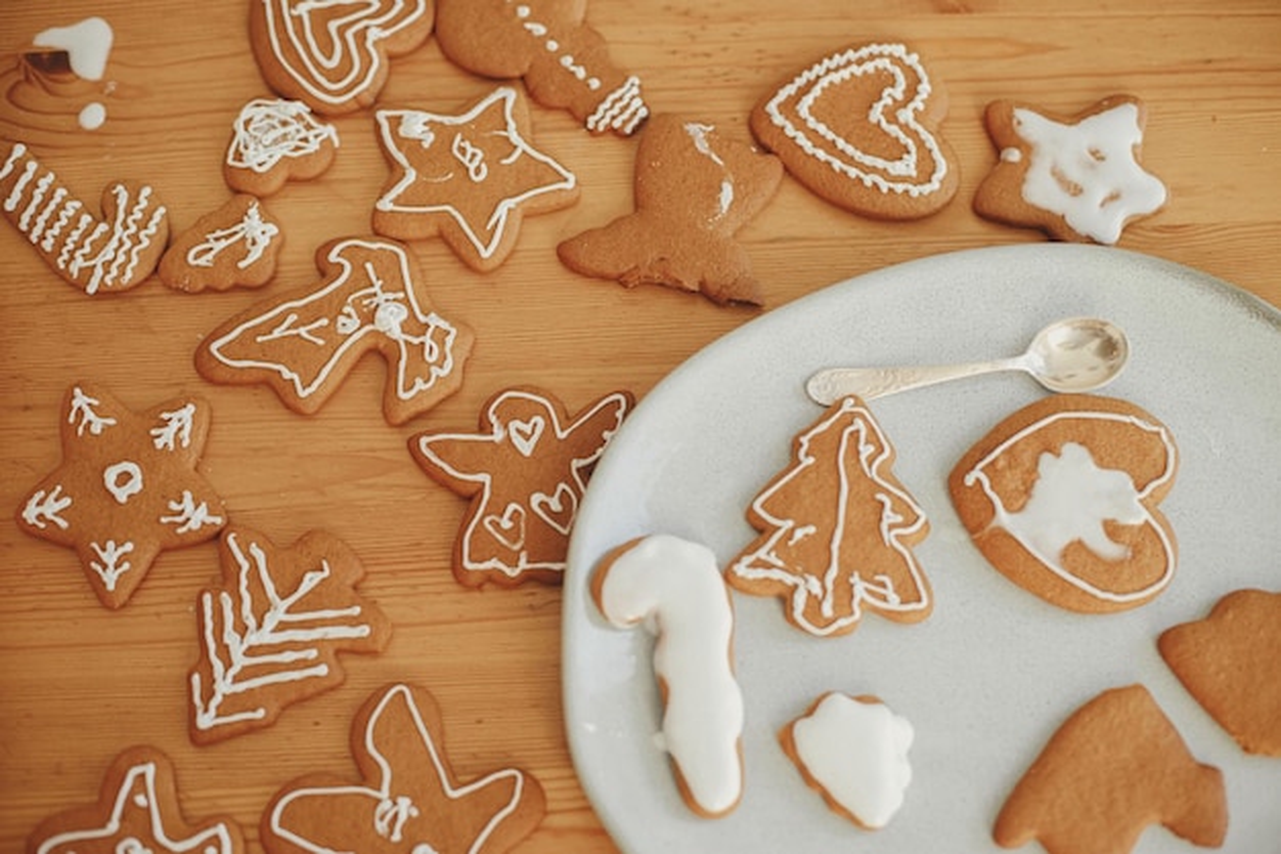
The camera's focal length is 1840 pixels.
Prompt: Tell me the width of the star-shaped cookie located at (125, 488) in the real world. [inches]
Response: 2.7 in

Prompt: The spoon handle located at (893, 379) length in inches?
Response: 3.1 in

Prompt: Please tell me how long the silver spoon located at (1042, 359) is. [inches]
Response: 4.7 in

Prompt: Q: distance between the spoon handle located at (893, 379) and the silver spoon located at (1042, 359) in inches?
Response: 2.2 in

